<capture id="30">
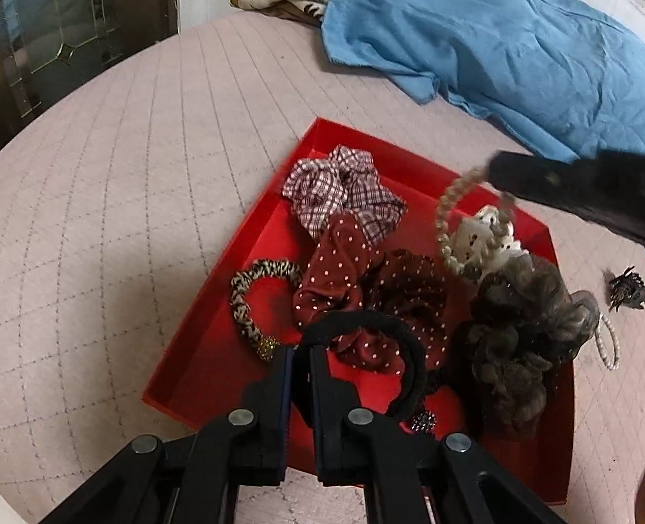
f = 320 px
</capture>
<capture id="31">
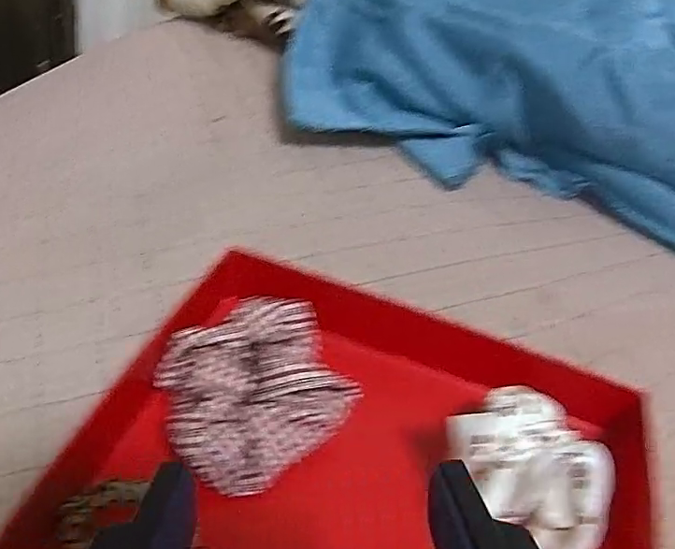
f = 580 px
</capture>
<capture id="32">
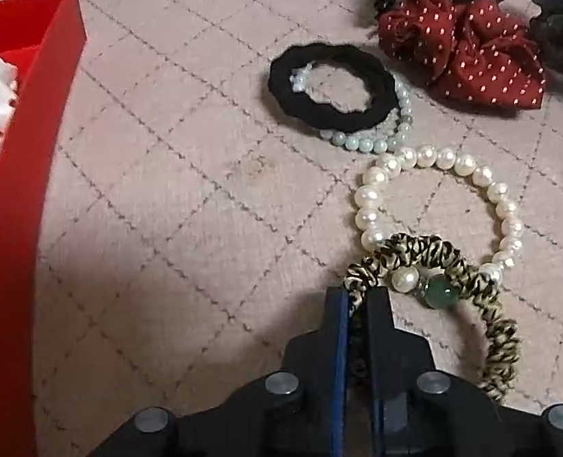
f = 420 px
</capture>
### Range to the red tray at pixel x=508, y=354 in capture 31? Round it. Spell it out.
Twenty-eight centimetres

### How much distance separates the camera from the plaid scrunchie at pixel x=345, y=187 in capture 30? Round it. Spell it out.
Twenty-one centimetres

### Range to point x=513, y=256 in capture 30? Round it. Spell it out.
Eighteen centimetres

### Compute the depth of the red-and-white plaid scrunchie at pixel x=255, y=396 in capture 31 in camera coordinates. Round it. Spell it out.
Twenty-three centimetres

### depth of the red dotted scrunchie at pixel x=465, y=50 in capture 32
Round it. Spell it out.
Seventeen centimetres

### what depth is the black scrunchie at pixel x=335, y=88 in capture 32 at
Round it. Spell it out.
Nineteen centimetres

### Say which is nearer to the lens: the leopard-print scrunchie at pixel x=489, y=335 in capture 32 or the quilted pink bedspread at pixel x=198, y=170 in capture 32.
The leopard-print scrunchie

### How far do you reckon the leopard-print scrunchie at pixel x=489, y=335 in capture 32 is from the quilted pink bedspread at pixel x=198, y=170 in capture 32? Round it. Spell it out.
Twelve centimetres

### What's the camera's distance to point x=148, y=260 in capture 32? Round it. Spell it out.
Fourteen centimetres

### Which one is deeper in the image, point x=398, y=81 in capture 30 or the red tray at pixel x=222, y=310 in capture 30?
Point x=398, y=81 in capture 30

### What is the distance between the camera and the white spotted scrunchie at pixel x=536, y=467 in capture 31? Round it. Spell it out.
Twenty centimetres

